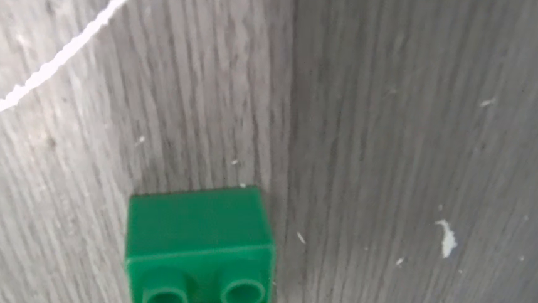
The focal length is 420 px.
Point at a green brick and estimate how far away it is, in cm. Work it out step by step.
Pixel: (198, 238)
Opposite edges: (126, 259), (274, 247)
Size in pixels = √((274 − 126)² + (259 − 247)²) = 148 px
Physical size ≈ 2.9 cm
Distance from the camera = focal length × physical size / size in pixels = 420 × 2.9 / 148 = 8.2 cm
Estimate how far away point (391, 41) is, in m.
0.084
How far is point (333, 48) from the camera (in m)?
0.084
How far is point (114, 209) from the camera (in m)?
0.100
